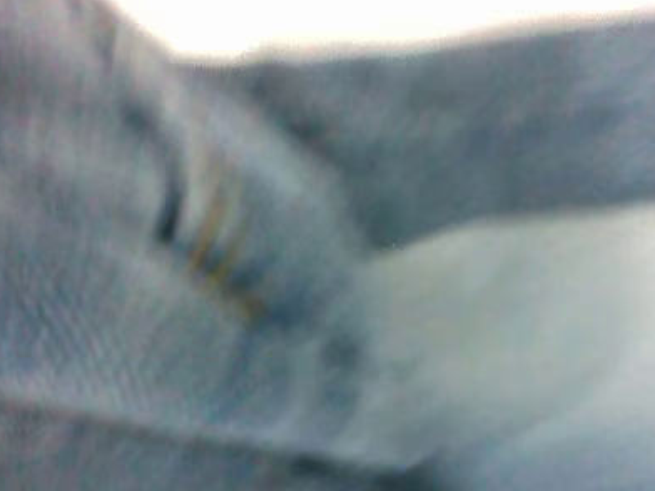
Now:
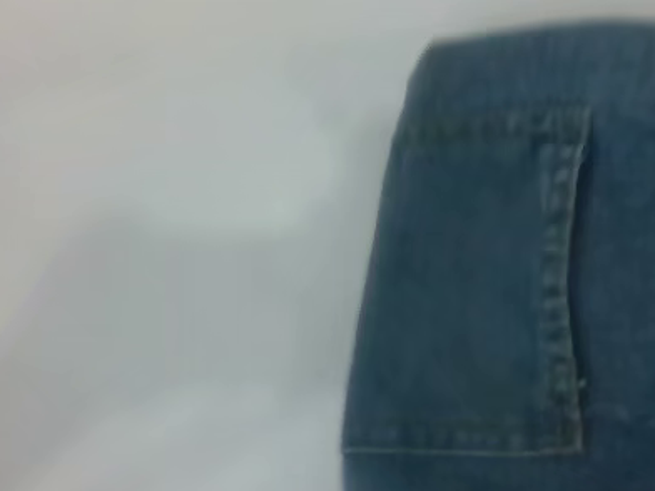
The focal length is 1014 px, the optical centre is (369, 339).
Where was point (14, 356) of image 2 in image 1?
out of view
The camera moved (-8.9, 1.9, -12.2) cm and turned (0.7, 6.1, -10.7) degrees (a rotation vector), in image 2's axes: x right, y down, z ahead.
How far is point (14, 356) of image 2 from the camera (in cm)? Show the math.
Same point in image 1: out of view, so can't triangulate
Estimated depth: about 46.3 cm
